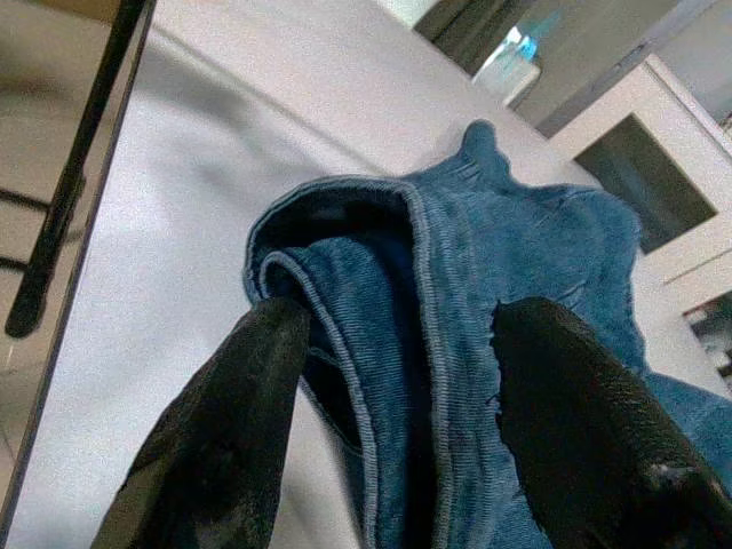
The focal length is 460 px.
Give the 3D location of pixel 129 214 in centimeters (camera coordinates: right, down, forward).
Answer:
(-8.2, -1.9, 16.3)

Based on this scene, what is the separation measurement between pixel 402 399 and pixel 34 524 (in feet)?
0.298

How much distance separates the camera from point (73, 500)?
110 mm

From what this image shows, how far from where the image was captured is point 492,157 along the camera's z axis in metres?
0.373

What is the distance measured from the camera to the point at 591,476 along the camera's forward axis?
6.5cm

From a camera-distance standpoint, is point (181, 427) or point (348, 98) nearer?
point (181, 427)

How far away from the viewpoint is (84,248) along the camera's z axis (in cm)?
14.6

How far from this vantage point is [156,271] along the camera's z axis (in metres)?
0.156

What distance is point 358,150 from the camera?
30.1cm

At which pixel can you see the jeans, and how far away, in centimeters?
(379, 253), 14.4 centimeters

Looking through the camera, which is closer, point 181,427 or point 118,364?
point 181,427

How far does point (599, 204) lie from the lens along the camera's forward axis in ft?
1.049

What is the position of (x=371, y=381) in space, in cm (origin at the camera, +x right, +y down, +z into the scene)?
(0.2, 3.2, 13.0)

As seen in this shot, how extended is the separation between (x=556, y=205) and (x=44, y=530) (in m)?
0.292

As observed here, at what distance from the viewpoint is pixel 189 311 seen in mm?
155

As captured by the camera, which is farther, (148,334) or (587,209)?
(587,209)

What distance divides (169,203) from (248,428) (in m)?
0.135
